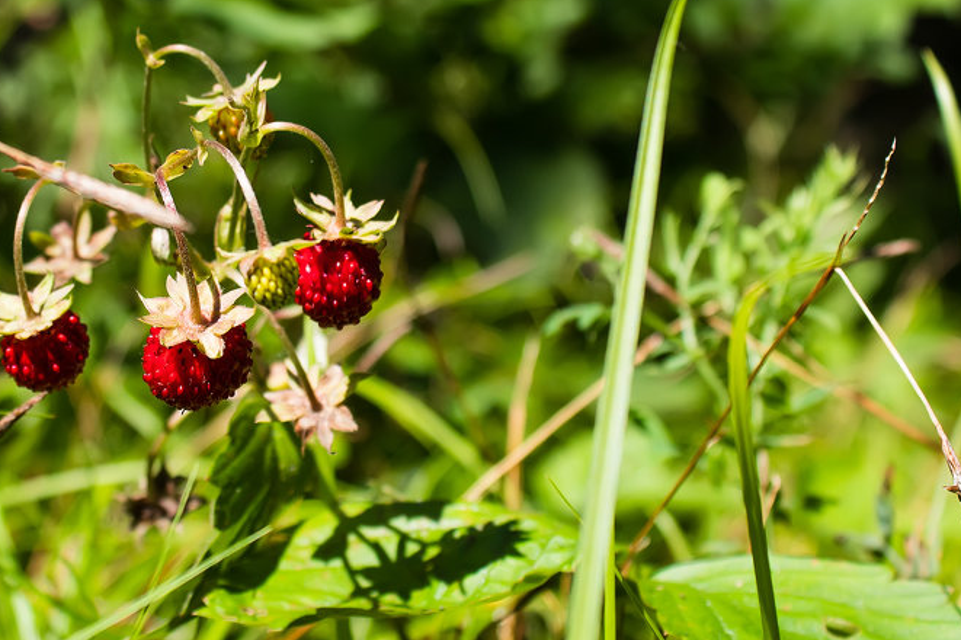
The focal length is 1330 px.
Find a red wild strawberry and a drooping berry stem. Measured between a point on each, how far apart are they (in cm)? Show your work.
Red wild strawberry: pixel (196, 368), depth: about 14.4 cm
Drooping berry stem: pixel (181, 248), depth: about 14.1 cm
Gap across the image: about 1.3 cm
Depth gap = 14.4 - 14.1 = 0.3 cm
Total distance = sqrt(gap across the image^2 + depth gap^2) = sqrt(1.3^2 + 0.3^2) = 1.3 cm
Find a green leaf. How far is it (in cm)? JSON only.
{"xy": [387, 560], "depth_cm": 16.0}
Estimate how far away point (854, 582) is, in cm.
16.8
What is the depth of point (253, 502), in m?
0.161
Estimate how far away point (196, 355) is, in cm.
14.4
